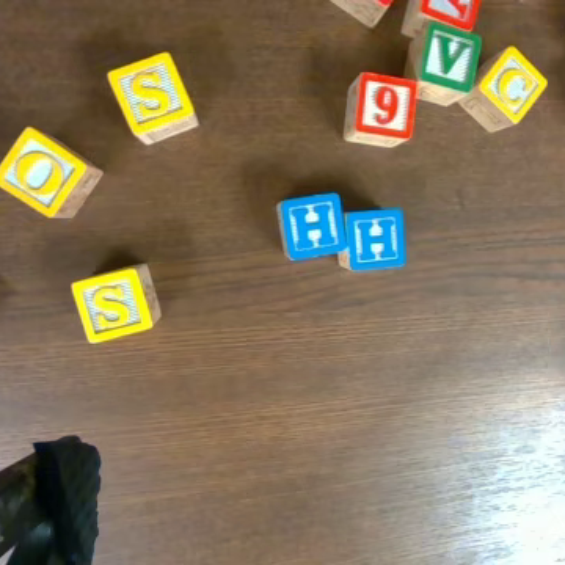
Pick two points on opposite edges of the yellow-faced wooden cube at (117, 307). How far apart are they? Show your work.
True size ≈ 3.0 cm
Opposite edges: (109, 274), (125, 334)
Size in the image = √((125 − 109)² + (334 − 274)²) = 62 px
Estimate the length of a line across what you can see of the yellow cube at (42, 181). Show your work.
True size ≈ 3.2 cm
Opposite edges: (27, 205), (65, 147)
Size in the image = √((65 − 27)² + (205 − 147)²) = 69 px
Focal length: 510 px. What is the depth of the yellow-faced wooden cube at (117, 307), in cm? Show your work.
Distance from the camera = focal length × true size ÷ size in the image = 510 × 3.0 ÷ 62 = 24.7 cm
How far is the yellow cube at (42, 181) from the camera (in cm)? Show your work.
Distance from the camera = focal length × true size ÷ size in the image = 510 × 3.2 ÷ 69 = 23.7 cm
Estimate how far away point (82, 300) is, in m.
0.240
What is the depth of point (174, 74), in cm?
23.8
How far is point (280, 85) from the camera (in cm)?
27.8
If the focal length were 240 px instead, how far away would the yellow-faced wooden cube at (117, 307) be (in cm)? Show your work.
Distance from the camera = focal length × true size ÷ size in the image = 240 × 3.0 ÷ 62 = 11.6 cm
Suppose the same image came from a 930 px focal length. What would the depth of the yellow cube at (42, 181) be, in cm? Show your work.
Distance from the camera = focal length × true size ÷ size in the image = 930 × 3.2 ÷ 69 = 43.1 cm
